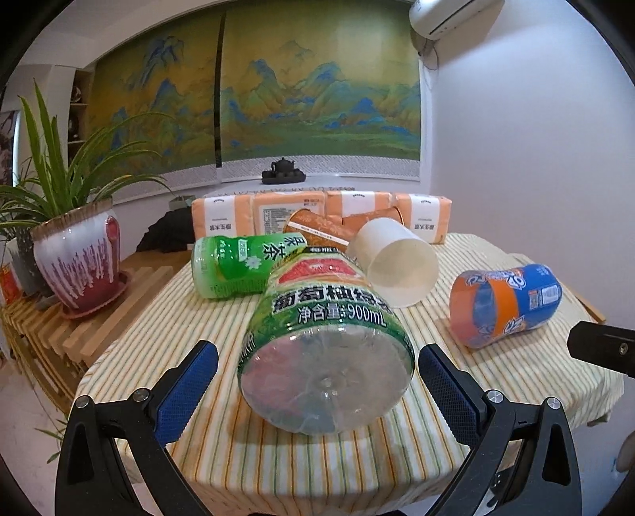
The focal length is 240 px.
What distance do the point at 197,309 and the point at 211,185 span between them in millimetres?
1669

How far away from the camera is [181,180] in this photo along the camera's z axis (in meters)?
1.561

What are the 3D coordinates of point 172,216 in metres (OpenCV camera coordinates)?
(-0.893, -0.331, 1.270)

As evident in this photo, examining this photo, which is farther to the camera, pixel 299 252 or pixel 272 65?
pixel 272 65

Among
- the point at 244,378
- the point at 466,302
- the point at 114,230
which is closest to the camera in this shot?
the point at 244,378

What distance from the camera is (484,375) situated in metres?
0.147

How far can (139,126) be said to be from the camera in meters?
1.321

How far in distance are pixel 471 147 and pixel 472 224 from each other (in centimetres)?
46.2

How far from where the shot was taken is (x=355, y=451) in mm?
109

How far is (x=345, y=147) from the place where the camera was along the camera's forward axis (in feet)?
5.102

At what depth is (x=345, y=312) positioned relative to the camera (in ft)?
0.294

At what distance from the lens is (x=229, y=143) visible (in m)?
1.502

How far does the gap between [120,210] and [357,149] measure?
6.797 ft

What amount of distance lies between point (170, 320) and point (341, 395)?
200 mm

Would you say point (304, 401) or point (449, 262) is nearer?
point (304, 401)

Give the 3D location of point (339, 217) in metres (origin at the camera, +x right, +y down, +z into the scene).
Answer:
(0.032, -0.084, 0.382)

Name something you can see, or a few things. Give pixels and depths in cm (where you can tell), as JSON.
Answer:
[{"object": "potted plant", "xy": [76, 254]}, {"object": "white paper cup", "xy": [395, 263], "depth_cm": 21.8}, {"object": "large green tea bottle", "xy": [328, 341], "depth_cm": 8.5}, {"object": "smaller green bottle", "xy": [242, 270], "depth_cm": 23.0}]

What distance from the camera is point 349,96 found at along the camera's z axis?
138.3 centimetres
